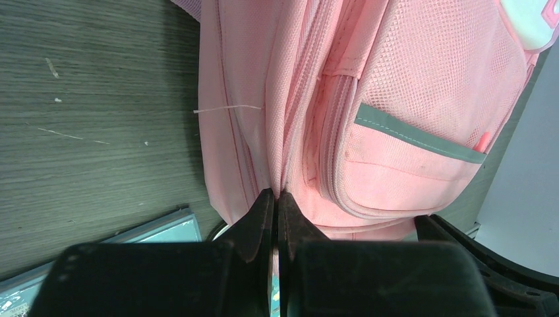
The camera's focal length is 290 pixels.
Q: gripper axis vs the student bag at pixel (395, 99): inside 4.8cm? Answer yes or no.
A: No.
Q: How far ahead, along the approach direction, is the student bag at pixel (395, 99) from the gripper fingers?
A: 44mm.
